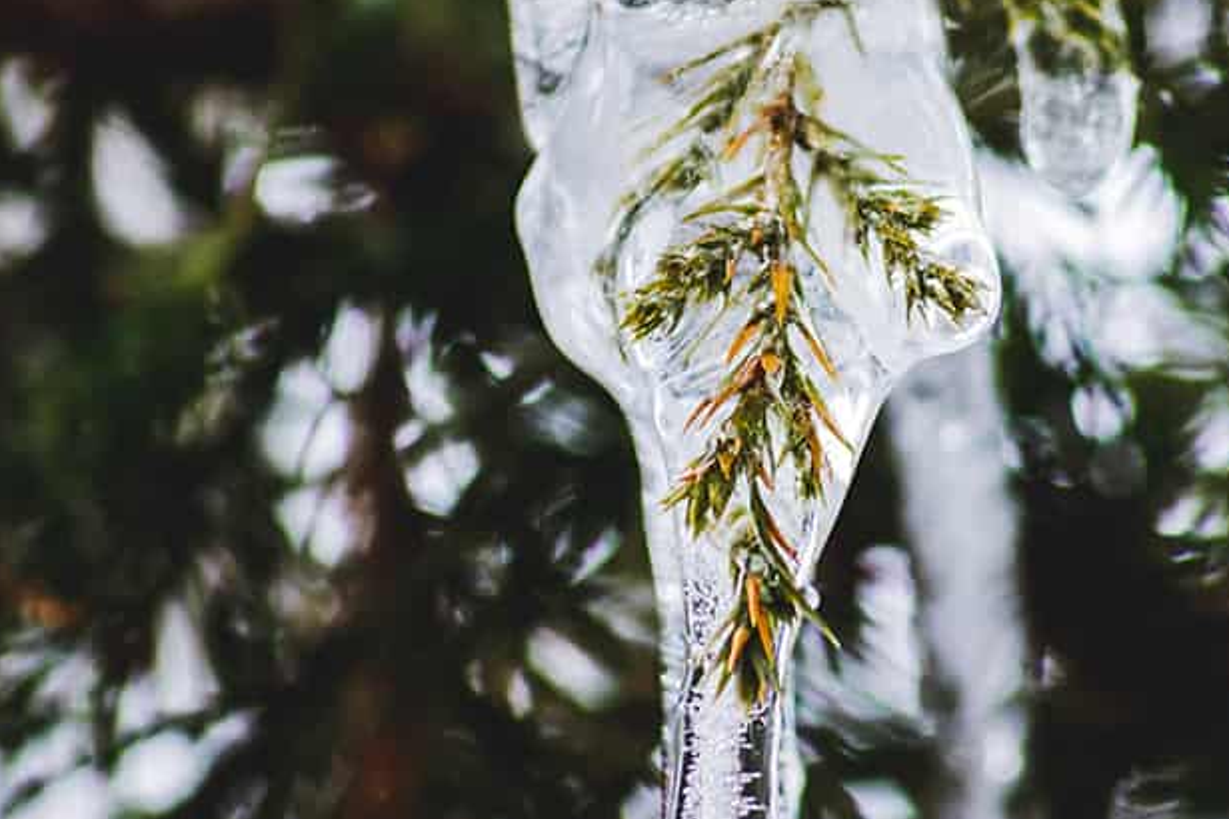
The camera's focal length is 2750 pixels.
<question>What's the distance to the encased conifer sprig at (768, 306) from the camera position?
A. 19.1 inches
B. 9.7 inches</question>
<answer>B.</answer>
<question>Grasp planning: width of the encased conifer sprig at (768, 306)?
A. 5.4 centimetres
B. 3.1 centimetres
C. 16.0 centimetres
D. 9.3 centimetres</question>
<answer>B.</answer>
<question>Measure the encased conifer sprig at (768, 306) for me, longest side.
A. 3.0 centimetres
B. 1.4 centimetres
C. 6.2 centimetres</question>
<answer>C.</answer>
